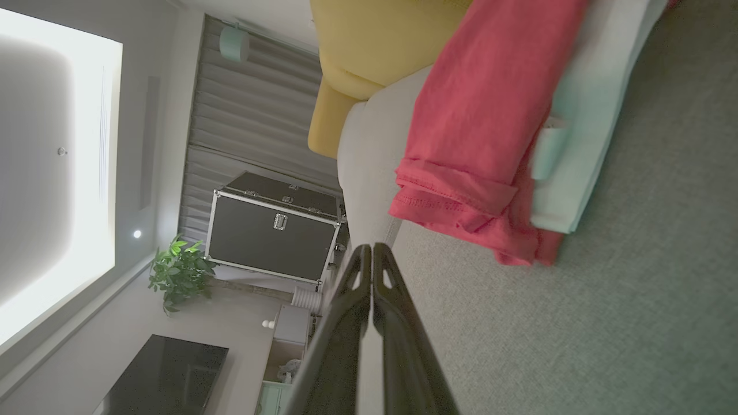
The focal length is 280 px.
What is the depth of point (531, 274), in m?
0.162
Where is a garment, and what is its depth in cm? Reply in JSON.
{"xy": [490, 132], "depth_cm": 14.6}
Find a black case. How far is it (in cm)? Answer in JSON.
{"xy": [270, 227], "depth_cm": 267.7}
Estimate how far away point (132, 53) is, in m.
2.442
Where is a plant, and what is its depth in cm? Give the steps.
Pixel: (179, 270)
Edges: (165, 250), (195, 298)
Span in pixels = √((195 - 165)² + (298 - 250)²) = 57 px
Physical span ≈ 61.9 cm
Distance from the camera = focal length · physical span / span in pixels = 280 · 61.9 / 57 = 304.1 cm
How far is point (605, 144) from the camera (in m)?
0.133
